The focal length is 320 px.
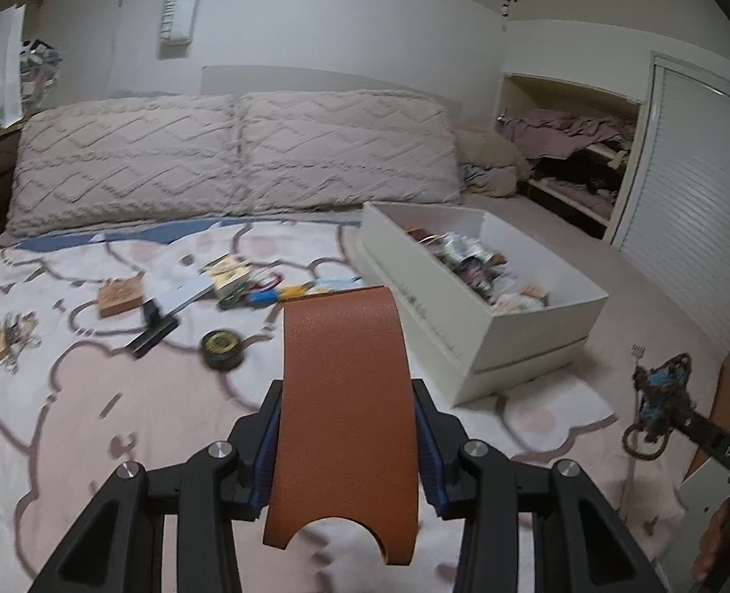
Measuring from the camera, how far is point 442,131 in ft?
3.033

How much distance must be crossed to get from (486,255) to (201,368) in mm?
384

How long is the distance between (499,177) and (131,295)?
1.291 m

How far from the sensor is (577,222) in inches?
43.91

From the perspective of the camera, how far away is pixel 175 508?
56 mm

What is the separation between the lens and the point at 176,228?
1.713ft

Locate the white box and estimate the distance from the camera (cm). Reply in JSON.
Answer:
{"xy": [520, 336], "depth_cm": 29.2}

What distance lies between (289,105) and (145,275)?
617 millimetres

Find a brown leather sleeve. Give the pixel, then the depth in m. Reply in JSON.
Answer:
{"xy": [345, 419], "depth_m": 0.092}

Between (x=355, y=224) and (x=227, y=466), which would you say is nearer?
(x=227, y=466)

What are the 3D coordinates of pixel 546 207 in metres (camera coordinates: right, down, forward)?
(0.832, -0.407, 1.256)

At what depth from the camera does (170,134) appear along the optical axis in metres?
0.606

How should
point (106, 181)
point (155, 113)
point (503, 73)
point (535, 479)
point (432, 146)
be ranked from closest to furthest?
point (535, 479)
point (106, 181)
point (155, 113)
point (432, 146)
point (503, 73)

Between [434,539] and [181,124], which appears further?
[181,124]

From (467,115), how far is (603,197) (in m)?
0.762

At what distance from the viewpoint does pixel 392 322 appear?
4.45 inches

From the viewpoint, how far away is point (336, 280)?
1.569ft

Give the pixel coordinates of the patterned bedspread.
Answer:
[36,419]

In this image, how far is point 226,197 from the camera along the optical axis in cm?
68.7

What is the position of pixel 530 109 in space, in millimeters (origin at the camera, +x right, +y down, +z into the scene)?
(930, -1037, 1382)
